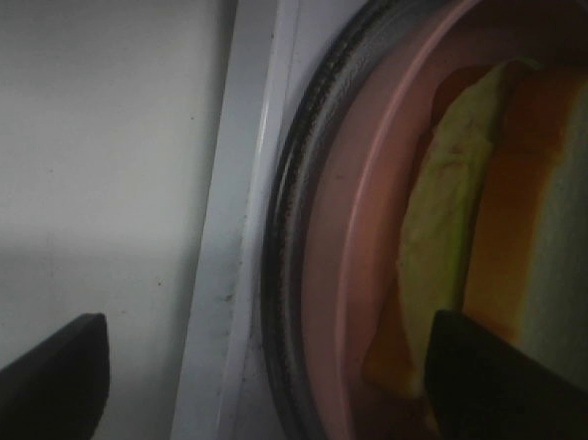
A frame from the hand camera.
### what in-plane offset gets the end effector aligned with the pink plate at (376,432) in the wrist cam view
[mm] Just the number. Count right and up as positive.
40, -65

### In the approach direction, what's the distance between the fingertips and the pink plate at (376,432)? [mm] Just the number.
40

